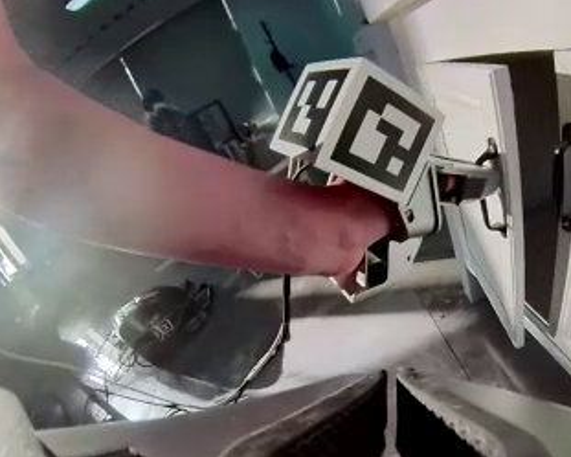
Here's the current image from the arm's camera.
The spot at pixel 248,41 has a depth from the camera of 3.38 meters.
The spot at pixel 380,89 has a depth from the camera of 0.13 meters.
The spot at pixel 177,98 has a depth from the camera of 3.84 meters.
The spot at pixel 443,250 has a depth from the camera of 0.88 meters.
